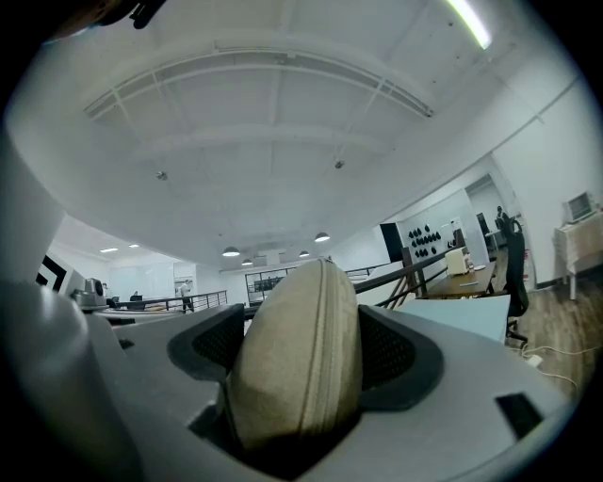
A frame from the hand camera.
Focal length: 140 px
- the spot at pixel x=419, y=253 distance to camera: 422.0 centimeters
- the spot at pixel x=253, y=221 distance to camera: 525.9 centimeters
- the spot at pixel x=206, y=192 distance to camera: 328.6 centimeters
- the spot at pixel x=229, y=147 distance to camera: 229.5 centimeters
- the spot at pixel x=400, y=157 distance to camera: 258.5 centimeters
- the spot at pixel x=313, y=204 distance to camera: 494.4 centimeters
